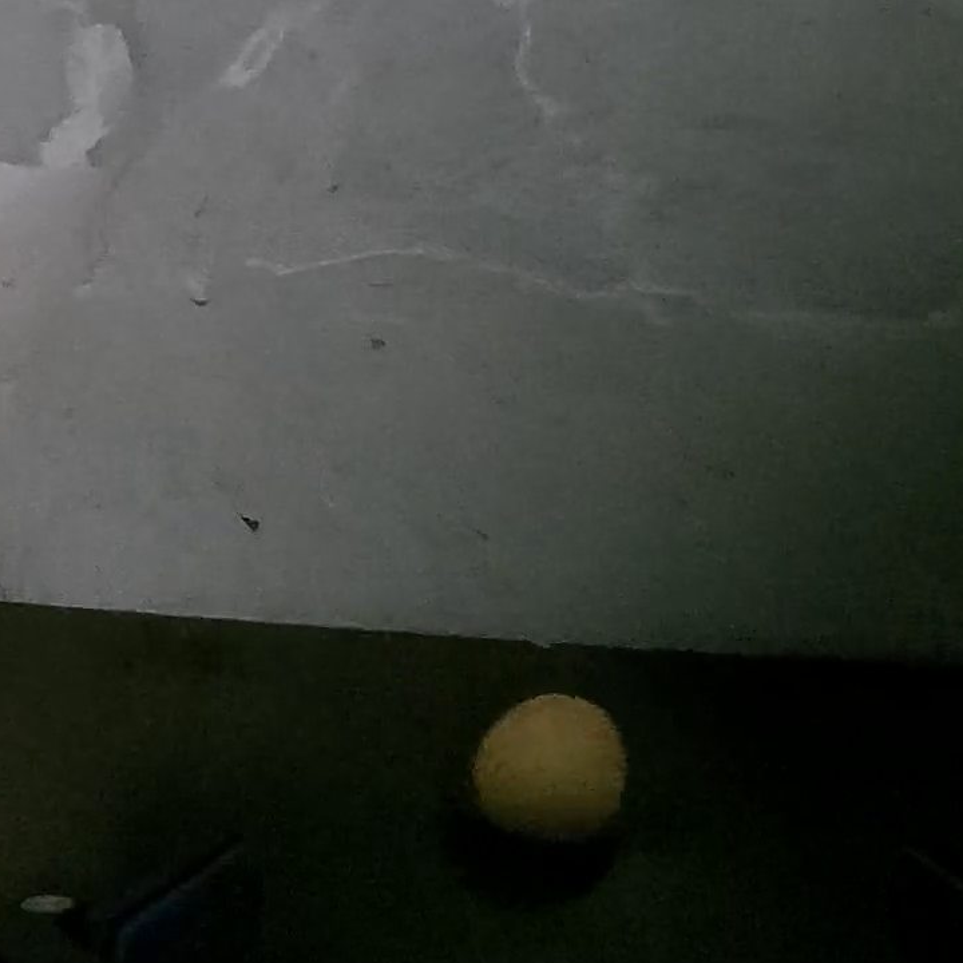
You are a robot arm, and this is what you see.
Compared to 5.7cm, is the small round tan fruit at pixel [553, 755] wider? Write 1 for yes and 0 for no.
0

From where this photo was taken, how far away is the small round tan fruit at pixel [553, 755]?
It's 169mm away.

